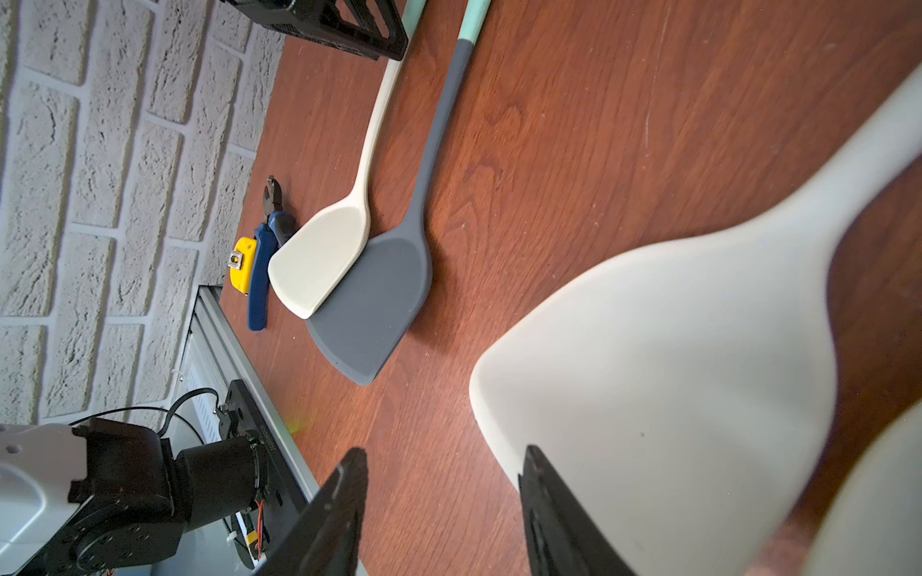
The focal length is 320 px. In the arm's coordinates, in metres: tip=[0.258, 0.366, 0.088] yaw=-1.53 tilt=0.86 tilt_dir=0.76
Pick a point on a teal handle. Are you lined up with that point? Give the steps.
Teal handle: at (468, 32)
Where the gripper would land if lowered vertically: (491, 443)
Error right in the picture ~ -0.033 m
Error up in the picture ~ 0.204 m
Picture right, in the arm's axes = (cos(yaw), sin(yaw)) = (cos(-1.53), sin(-1.53)) = (0.041, -0.999)
Picture up, in the arm's axes = (-sin(yaw), cos(yaw)) = (0.999, 0.041)
Move = error right * picture right + error up * picture up = -0.033 * (0.041, -0.999) + 0.204 * (0.999, 0.041) = (0.202, 0.041) m
New position = tip + move = (0.258, 0.366) + (0.202, 0.041) = (0.460, 0.407) m
Distance to move = sqrt(0.202**2 + 0.041**2) = 0.206 m
Lined up (within 0.02 m)? 0.206 >= 0.02, so no
